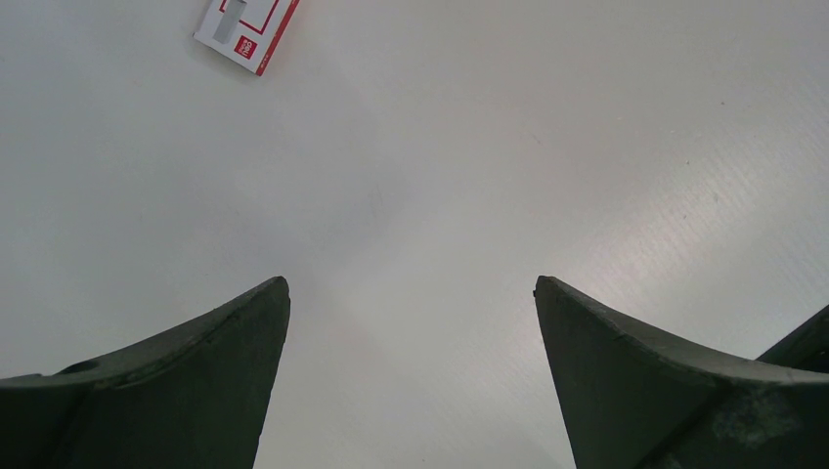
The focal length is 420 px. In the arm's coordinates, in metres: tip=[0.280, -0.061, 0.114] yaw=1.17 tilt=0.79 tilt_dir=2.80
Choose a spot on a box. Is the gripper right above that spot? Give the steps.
Box: at (242, 26)
Going straight down, the gripper lands at: (424, 249)
Offset right in the picture ≈ -0.100 m
Offset up in the picture ≈ 0.127 m
Picture right, in the arm's axes = (cos(yaw), sin(yaw)) = (cos(1.17), sin(1.17)) = (0.390, 0.921)
Picture up, in the arm's axes = (-sin(yaw), cos(yaw)) = (-0.921, 0.390)
Move = offset right * picture right + offset up * picture up = -0.100 * (0.390, 0.921) + 0.127 * (-0.921, 0.390) = (-0.156, -0.043) m
Target = tip + move = (0.280, -0.061) + (-0.156, -0.043) = (0.124, -0.104) m
Distance to move = sqrt((-0.156)^2 + (-0.043)^2) = 0.162 m
Lined up (within 0.02 m)? 0.162 >= 0.02, so no
